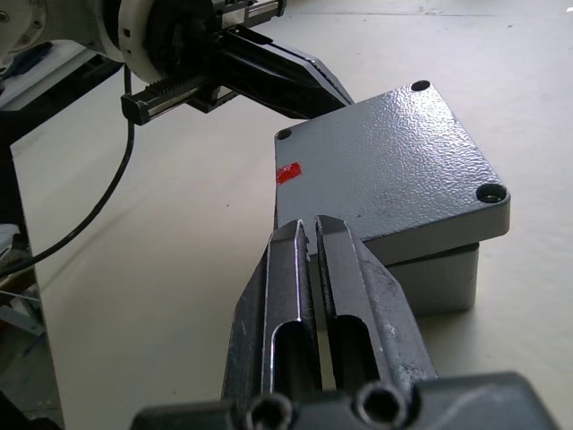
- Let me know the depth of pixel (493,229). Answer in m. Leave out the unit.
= 0.100
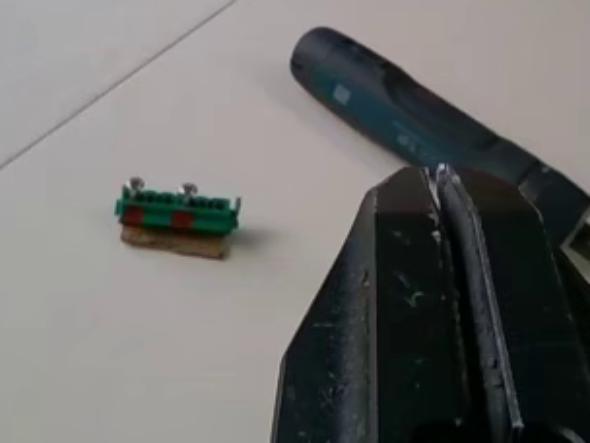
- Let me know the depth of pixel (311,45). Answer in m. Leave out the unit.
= 0.388
